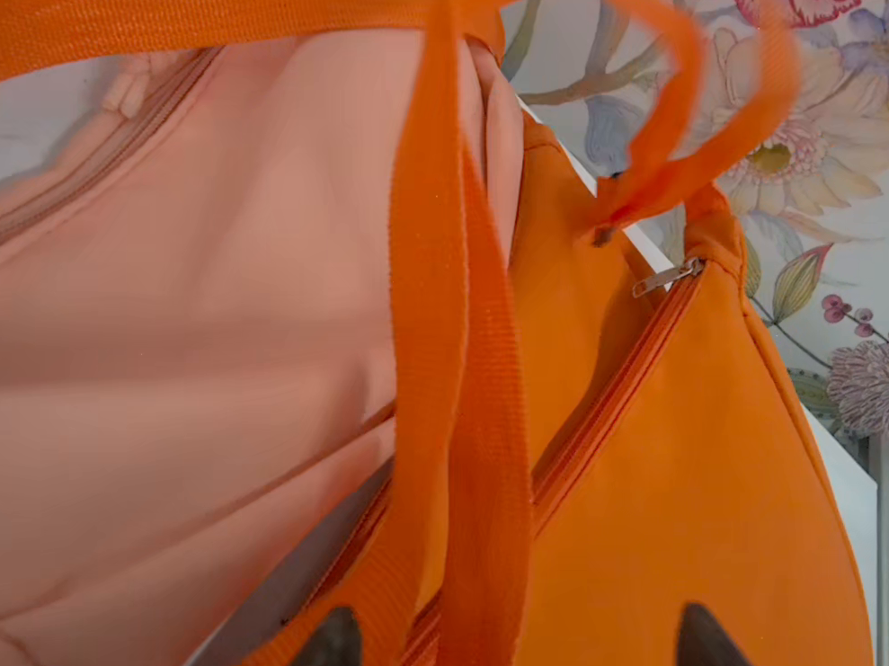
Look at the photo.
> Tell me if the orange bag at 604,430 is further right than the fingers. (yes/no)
Yes
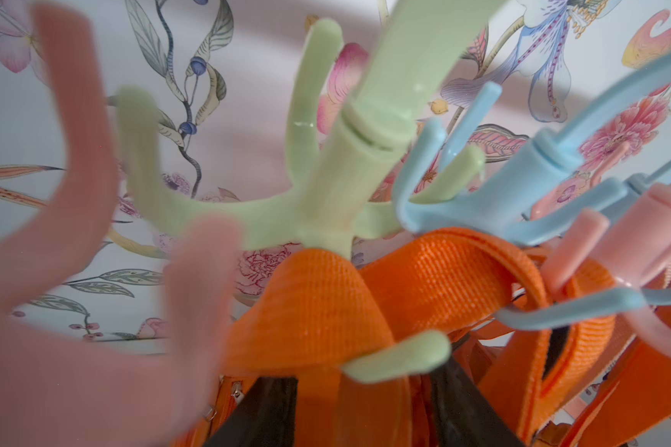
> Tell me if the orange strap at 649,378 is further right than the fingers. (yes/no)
Yes
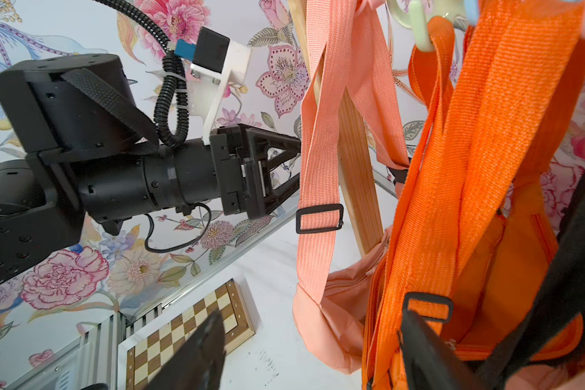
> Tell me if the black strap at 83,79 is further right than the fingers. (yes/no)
No
